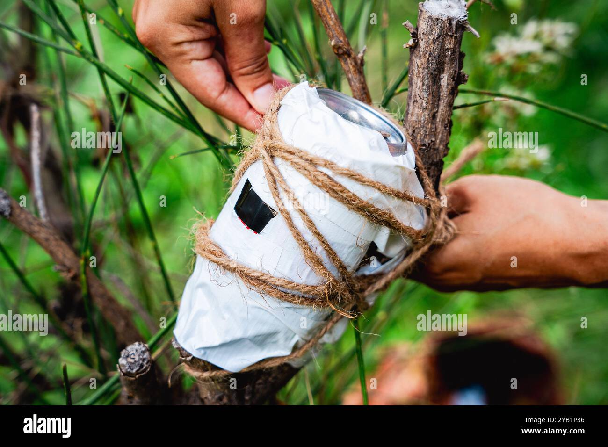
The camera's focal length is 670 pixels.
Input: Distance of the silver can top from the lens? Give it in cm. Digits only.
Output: 25.7
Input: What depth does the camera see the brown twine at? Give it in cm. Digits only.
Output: 25.7
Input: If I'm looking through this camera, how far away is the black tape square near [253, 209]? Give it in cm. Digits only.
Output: 25.4
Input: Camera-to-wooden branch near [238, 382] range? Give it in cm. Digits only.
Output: 28.8
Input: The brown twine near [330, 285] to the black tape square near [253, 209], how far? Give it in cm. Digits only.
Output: 4.2
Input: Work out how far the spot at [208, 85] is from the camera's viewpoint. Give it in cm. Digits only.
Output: 29.0
